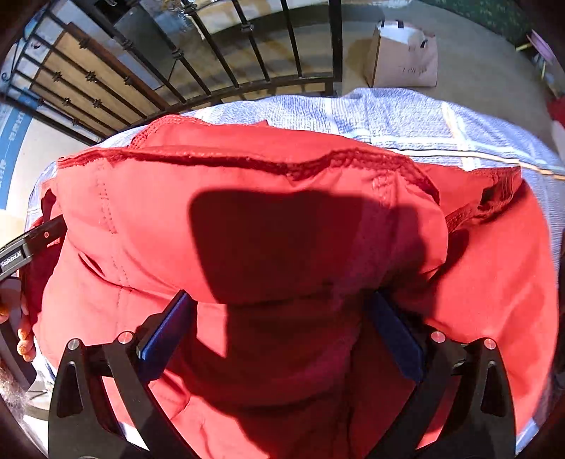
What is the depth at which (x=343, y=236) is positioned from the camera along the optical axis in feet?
0.28

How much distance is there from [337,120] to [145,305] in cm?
24.6

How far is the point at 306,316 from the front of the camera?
0.341 feet

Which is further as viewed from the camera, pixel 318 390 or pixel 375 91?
pixel 375 91

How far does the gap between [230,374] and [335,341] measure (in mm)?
62

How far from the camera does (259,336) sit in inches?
4.15

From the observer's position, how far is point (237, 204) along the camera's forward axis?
0.274 ft

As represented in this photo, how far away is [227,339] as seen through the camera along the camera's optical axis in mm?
106

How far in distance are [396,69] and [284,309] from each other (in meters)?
0.77

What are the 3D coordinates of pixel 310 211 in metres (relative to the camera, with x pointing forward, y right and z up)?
(0.083, 0.011, 0.007)

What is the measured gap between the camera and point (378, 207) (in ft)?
0.26

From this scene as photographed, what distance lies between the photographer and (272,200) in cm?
8.2

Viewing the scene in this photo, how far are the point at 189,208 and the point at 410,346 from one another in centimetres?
10.7

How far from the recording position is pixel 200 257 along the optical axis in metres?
0.10

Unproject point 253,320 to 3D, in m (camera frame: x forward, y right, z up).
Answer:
(0.108, -0.015, -0.048)

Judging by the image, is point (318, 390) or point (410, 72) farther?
point (410, 72)

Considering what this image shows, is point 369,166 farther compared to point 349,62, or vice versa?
point 349,62
